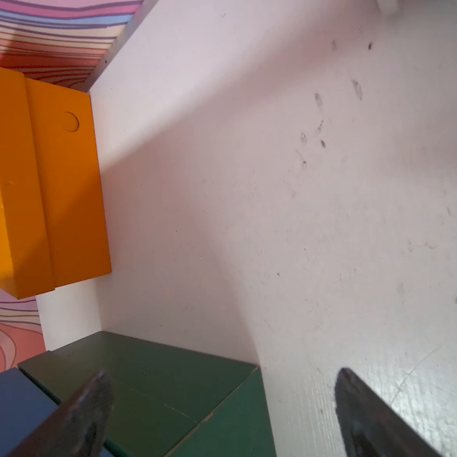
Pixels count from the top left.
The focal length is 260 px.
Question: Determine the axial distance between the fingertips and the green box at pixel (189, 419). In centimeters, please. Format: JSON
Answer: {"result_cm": 5}

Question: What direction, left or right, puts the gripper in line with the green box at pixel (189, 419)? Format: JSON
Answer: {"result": "left"}

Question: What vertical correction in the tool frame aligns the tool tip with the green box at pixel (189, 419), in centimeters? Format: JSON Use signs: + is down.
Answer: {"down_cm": 10}

